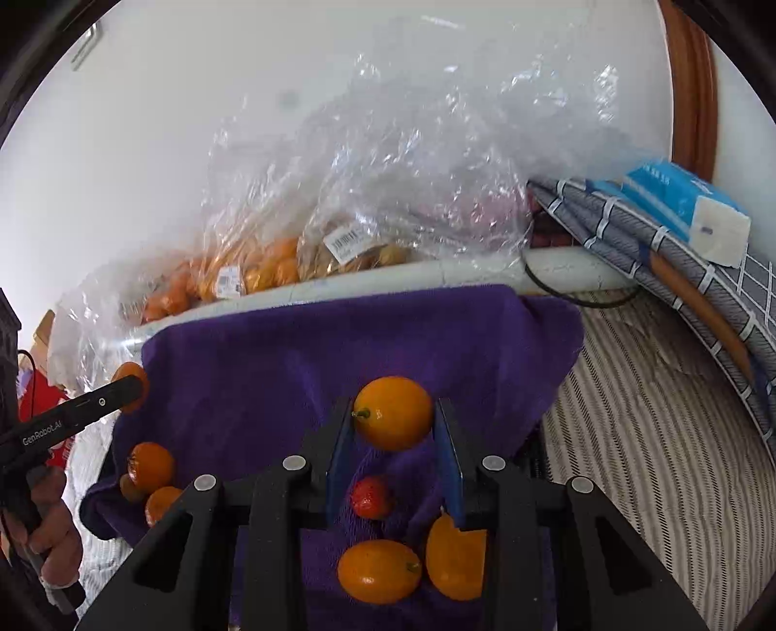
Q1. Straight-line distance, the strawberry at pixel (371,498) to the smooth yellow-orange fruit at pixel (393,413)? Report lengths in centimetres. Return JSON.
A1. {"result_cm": 4.8}

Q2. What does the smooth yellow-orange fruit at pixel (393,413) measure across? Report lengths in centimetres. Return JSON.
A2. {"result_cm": 3.0}

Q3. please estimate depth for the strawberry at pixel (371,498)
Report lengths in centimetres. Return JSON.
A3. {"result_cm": 11.9}

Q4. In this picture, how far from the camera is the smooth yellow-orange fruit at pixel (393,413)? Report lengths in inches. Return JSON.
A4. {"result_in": 4.1}

